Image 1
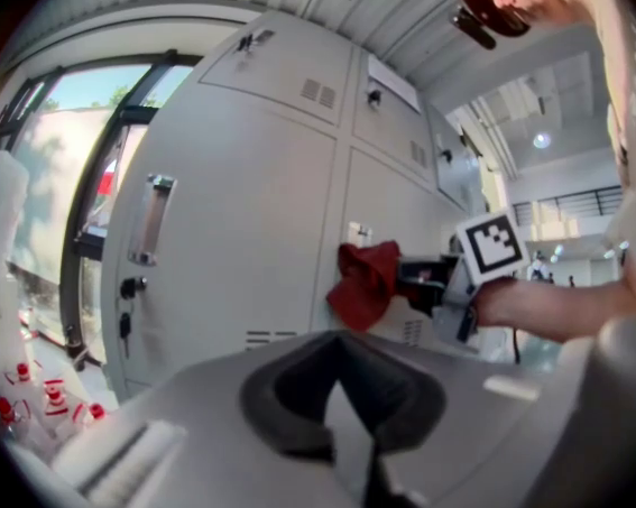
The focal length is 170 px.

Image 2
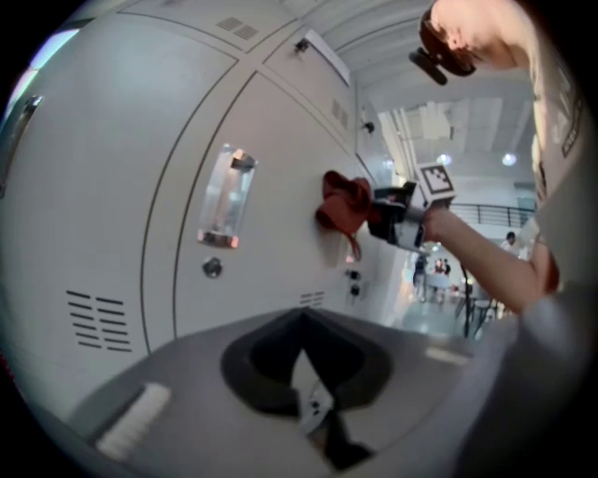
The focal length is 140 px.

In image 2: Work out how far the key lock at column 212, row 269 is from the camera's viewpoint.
130 millimetres from the camera.
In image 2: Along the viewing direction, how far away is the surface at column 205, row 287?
Somewhere near 125 millimetres.
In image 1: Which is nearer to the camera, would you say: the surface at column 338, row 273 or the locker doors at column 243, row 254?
The locker doors at column 243, row 254 is nearer.
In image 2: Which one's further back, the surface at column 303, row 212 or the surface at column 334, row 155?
Farther: the surface at column 334, row 155
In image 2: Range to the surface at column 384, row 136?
3367 millimetres, roughly.
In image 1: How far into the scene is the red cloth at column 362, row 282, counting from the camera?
Maybe 221 millimetres.
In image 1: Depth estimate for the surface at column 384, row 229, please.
About 295 millimetres.
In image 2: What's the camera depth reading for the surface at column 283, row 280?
Estimated at 197 millimetres.
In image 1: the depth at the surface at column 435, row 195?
380 millimetres, roughly.
